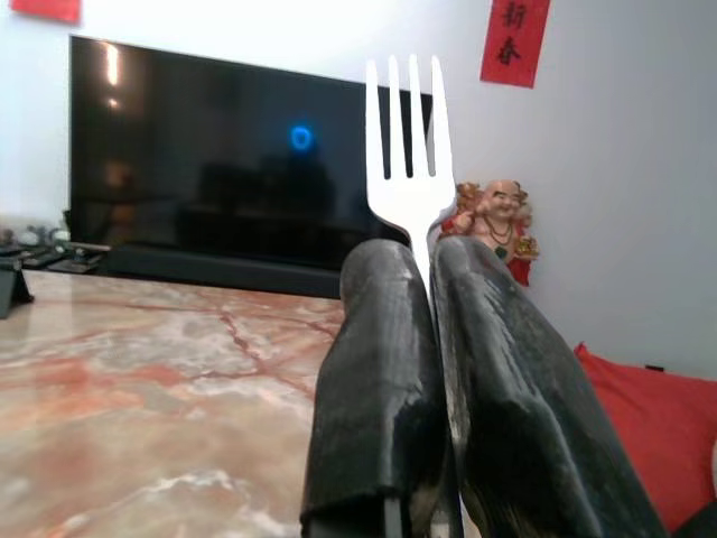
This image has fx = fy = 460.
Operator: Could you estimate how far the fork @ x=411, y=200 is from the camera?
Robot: 114 millimeters.
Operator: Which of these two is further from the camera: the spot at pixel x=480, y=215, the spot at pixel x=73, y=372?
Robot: The spot at pixel x=480, y=215.
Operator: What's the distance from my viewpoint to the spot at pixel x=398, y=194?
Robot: 116 millimeters.
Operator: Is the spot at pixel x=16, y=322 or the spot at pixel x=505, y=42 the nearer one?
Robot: The spot at pixel x=16, y=322.
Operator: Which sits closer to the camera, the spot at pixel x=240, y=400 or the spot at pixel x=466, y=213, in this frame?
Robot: The spot at pixel x=240, y=400.
